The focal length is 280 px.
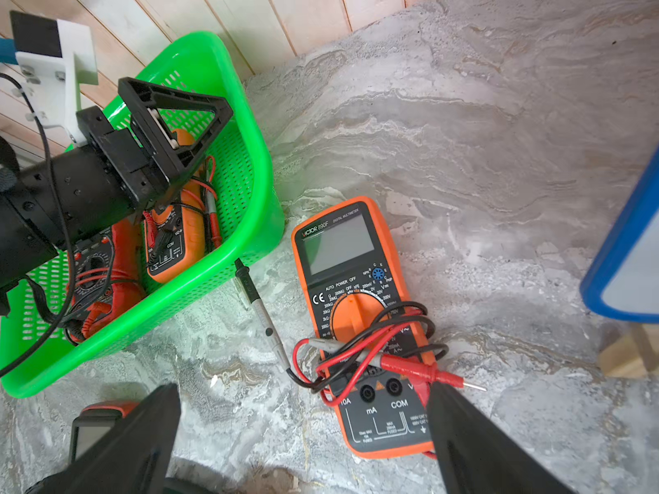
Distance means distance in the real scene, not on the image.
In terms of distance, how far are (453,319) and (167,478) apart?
31.2cm

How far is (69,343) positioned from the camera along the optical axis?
0.982 feet

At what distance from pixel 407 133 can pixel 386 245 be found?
0.412 feet

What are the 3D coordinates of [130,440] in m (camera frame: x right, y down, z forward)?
(-0.050, 0.045, 0.065)

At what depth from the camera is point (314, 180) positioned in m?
0.302

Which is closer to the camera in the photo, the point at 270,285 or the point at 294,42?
the point at 270,285

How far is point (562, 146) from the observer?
0.756ft

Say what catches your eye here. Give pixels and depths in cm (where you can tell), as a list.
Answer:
- table (482,128): 25.5 cm
- black probe (258,308)
- orange multimeter (358,308): 20.8 cm

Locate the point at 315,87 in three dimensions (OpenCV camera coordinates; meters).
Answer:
(-0.019, -0.181, 0.334)

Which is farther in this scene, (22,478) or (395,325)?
(22,478)

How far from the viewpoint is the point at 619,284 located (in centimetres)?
11.9

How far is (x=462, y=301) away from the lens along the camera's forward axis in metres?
0.228

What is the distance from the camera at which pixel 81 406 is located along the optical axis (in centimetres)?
35.3

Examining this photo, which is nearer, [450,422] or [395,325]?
[450,422]

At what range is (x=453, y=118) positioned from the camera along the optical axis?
26.6 cm

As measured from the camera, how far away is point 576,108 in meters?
0.234

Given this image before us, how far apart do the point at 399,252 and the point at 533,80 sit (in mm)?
177

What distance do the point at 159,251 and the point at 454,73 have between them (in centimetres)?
33.6
